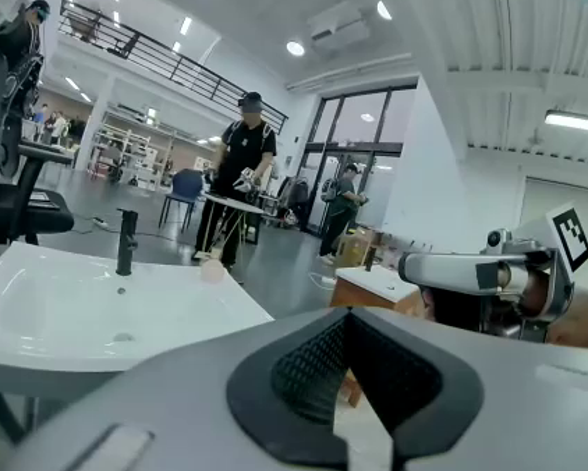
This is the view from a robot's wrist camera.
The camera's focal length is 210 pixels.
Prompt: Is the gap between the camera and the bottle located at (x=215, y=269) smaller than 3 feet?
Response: Yes

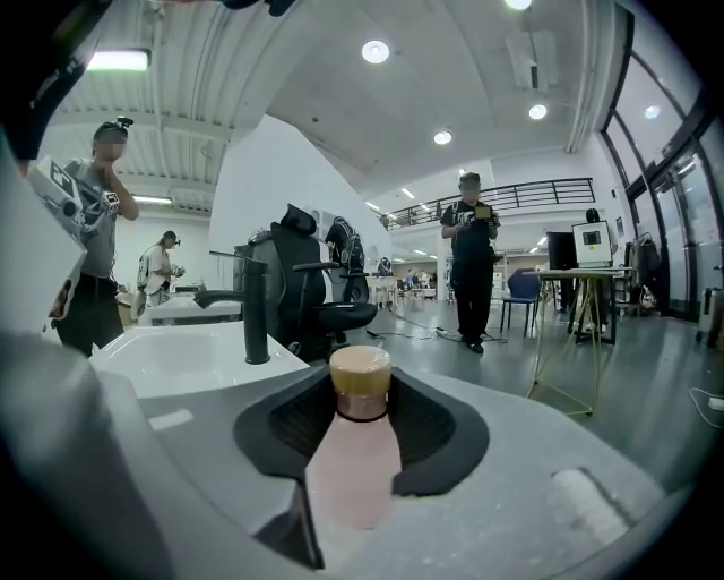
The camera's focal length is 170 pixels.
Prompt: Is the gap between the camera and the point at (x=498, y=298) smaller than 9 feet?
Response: No

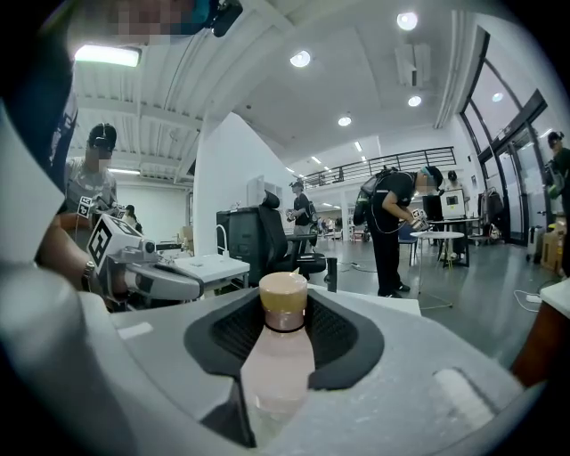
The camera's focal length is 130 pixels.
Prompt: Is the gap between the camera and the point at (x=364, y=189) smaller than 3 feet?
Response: No

